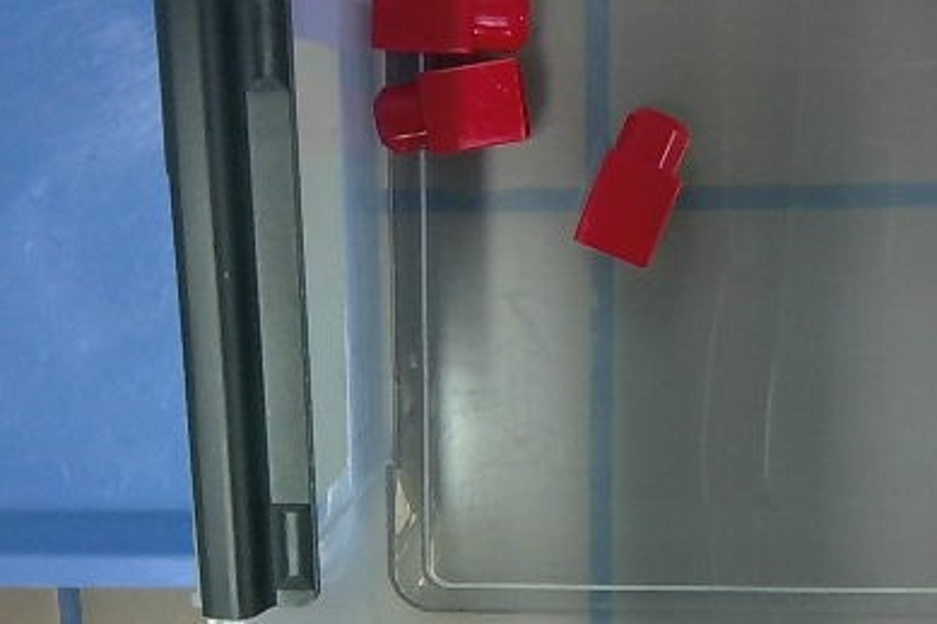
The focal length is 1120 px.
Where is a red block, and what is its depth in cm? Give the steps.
Location: (637, 189)
Edge pixels: (608, 257), (667, 114)
Size in pixels = sqrt((667 - 608)**2 + (257 - 114)**2) = 155 px
Physical size ~ 5.8 cm
Depth = focal length * physical size / size in pixels = 1120 * 5.8 / 155 = 41.9 cm
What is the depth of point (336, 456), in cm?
38.9
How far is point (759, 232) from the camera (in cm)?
45.5
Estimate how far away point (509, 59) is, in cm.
41.0
